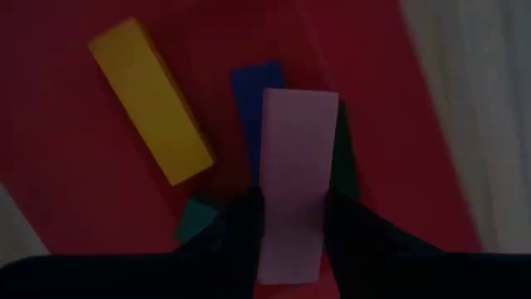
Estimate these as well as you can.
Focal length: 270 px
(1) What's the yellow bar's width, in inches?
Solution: The real width of the yellow bar is roughly 1.0in.
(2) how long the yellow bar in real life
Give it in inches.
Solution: In the real world, the longest dimension of the yellow bar is about 3.0in.
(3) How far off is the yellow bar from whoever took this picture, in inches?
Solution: Looking through the camera, the yellow bar is about 4.9in away.
